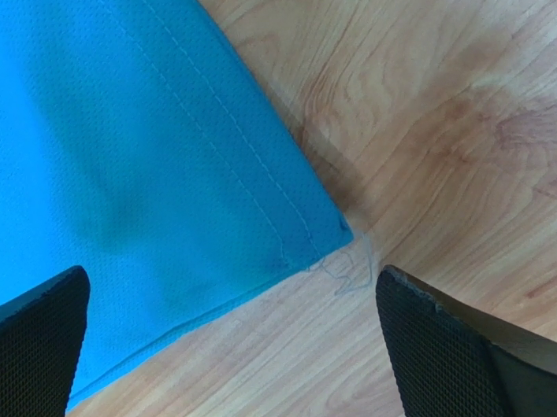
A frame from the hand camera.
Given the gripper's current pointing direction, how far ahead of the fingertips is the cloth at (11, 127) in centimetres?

3.9 cm

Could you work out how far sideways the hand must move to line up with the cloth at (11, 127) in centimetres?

left: 7.0 cm

